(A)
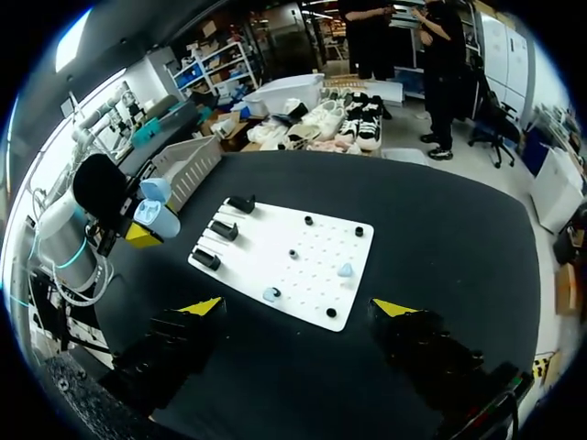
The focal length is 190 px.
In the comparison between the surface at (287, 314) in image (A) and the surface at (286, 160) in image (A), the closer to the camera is the surface at (287, 314) in image (A).
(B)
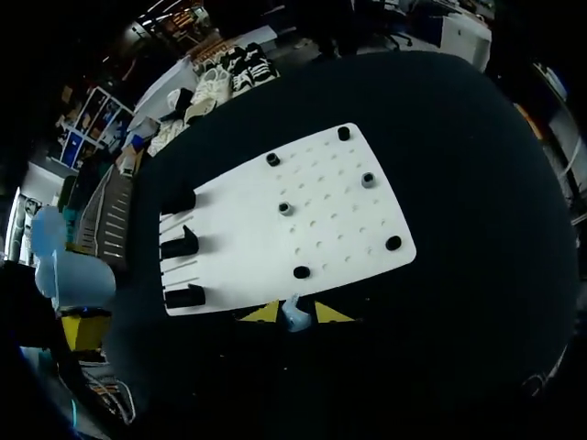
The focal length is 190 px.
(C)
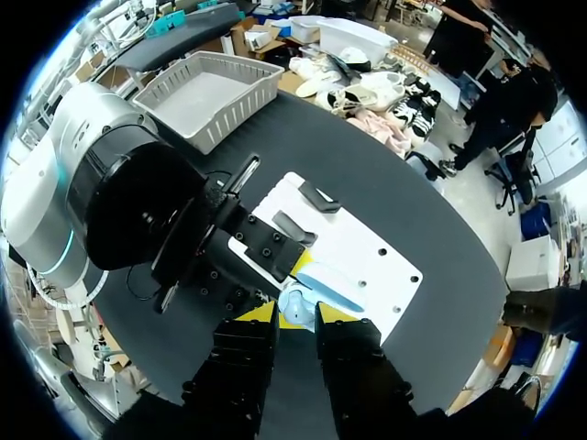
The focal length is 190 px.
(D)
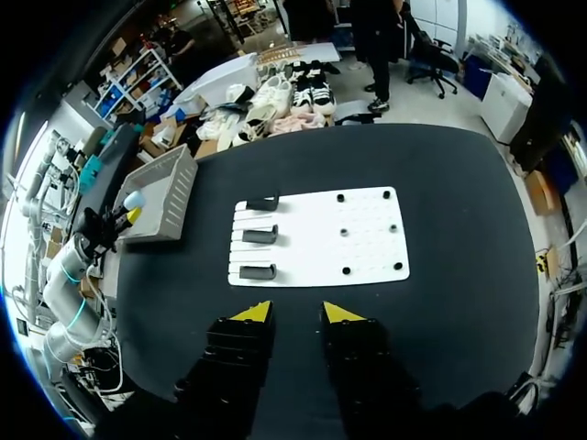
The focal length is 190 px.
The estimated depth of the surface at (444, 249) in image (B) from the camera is 13.9 centimeters.
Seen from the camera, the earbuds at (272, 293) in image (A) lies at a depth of 23.7 centimeters.
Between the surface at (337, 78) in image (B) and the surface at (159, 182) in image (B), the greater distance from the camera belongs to the surface at (159, 182) in image (B).
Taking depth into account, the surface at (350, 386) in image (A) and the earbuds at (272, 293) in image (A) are 15.7 centimeters apart.
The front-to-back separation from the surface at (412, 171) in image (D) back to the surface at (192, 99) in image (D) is 97.7 centimeters.
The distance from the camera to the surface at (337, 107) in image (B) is 20.6 centimeters.
